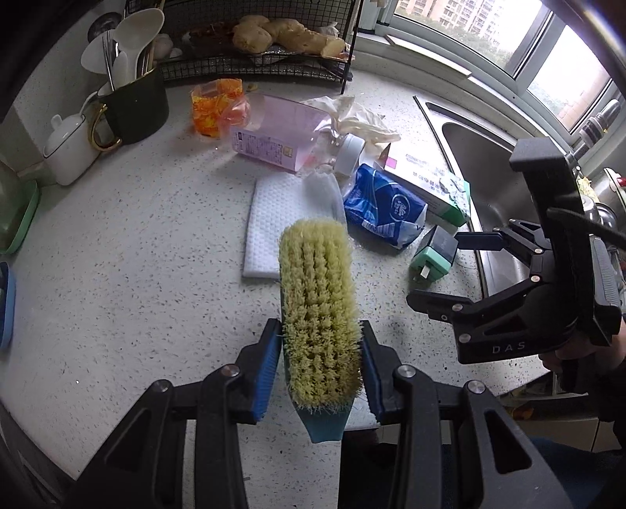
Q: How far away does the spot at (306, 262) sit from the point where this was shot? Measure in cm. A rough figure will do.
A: 11 cm.
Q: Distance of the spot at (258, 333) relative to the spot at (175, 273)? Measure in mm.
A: 81 mm.
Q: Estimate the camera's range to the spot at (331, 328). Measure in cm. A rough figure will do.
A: 10 cm.
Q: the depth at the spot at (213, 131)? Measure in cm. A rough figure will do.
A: 21 cm.
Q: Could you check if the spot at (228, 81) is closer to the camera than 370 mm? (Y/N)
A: Y.
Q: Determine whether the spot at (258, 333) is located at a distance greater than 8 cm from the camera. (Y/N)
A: Y.
